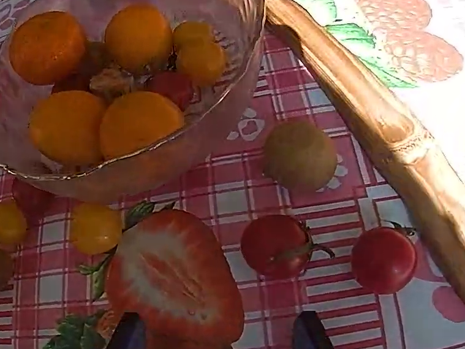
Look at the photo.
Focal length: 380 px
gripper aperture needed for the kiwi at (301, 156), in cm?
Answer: 2.8 cm
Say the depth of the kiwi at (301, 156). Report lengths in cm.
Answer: 12.6 cm
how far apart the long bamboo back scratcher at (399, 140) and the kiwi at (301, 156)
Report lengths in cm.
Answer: 4.3 cm
